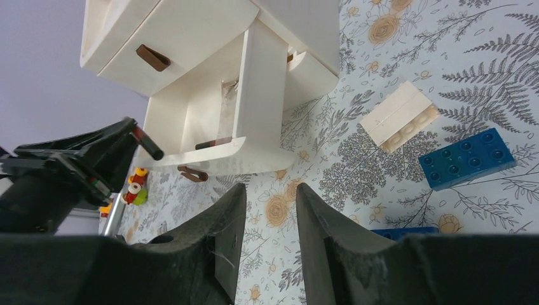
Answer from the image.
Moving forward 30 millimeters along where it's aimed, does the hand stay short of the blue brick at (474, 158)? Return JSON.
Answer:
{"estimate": true}
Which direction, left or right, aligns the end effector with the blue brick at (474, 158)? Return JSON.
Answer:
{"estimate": "right"}
